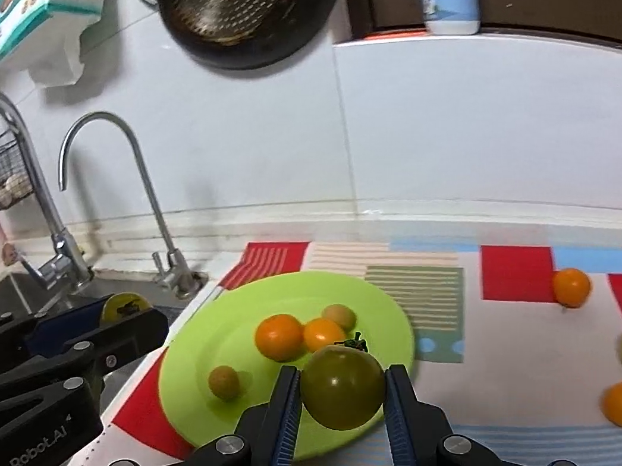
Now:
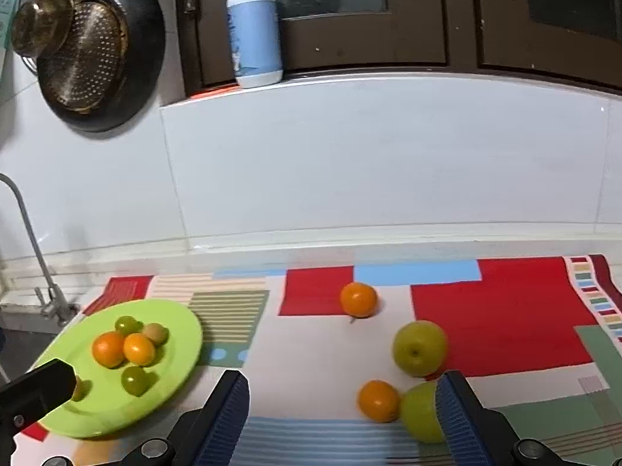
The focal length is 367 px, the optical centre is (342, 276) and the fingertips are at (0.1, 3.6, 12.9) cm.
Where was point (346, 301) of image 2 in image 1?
[563, 288]
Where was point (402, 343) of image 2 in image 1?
out of view
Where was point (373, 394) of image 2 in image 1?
out of view
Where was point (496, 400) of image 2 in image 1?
out of view
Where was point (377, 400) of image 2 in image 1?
out of view
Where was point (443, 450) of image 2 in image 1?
out of view
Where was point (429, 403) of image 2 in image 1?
out of view
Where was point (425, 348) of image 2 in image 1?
out of view
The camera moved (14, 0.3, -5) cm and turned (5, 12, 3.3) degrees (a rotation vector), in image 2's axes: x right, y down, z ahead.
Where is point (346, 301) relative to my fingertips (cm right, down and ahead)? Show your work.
In image 1: (563, 288)
Lens distortion: too large to triangulate
Estimated depth ~ 39.1 cm
Right of the camera = (x - centre x) * depth / focal length = (346 - 342) * 39.1 / 367 = 0.4 cm
Down from the camera = (y - centre y) * depth / focal length = (301 - 276) * 39.1 / 367 = 2.7 cm
Offset = (right, down, depth) - fingertips = (0.4, 2.7, 39.1) - (0.1, 3.6, 12.9) = (0.3, -0.9, 26.2) cm
Between the fingers? no
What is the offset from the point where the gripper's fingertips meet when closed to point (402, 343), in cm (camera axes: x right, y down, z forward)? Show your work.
In image 1: out of view, so can't triangulate
Estimated depth ~ 30.7 cm
Right of the camera = (x - centre x) * depth / focal length = (402 - 342) * 30.7 / 367 = 5.0 cm
Down from the camera = (y - centre y) * depth / focal length = (343 - 276) * 30.7 / 367 = 5.6 cm
Offset = (right, down, depth) - fingertips = (5.0, 5.6, 30.7) - (0.1, 3.6, 12.9) = (4.9, 2.0, 17.8) cm
Between the fingers? no
